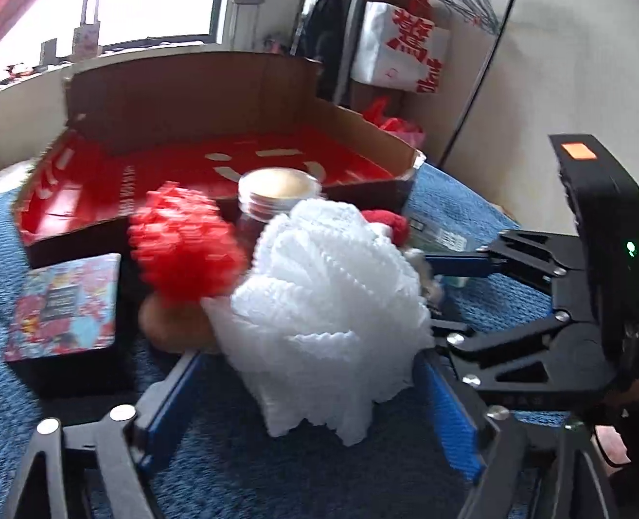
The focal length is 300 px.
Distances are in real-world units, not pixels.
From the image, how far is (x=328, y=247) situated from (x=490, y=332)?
176 mm

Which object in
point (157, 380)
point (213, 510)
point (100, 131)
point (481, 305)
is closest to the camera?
point (213, 510)

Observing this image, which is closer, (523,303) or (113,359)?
(113,359)

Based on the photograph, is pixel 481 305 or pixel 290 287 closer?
pixel 290 287

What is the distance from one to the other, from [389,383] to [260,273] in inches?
2.66

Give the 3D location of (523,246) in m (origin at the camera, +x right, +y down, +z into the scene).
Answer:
(0.144, -0.010, 0.175)

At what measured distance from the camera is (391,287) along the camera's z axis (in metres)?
0.106

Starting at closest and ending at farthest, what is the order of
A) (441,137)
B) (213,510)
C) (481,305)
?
(213,510) < (481,305) < (441,137)

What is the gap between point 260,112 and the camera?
1.381 ft

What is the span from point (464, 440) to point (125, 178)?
0.380 m

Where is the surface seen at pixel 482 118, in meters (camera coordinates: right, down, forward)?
(0.596, -0.517, 0.885)

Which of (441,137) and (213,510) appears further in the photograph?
(441,137)

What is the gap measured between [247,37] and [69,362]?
1.851 metres

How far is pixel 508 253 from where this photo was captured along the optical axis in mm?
172

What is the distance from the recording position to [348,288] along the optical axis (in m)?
0.099

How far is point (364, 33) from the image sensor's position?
0.814 m

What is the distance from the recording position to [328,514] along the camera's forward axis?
0.316 feet

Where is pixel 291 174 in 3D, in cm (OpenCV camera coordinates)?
(-1.6, -4.9, 16.7)

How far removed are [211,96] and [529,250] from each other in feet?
1.392

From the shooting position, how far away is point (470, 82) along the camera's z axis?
0.871 metres

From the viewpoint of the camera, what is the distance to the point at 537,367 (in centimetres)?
10.2

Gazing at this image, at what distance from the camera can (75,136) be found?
0.877 ft

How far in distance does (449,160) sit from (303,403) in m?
1.181
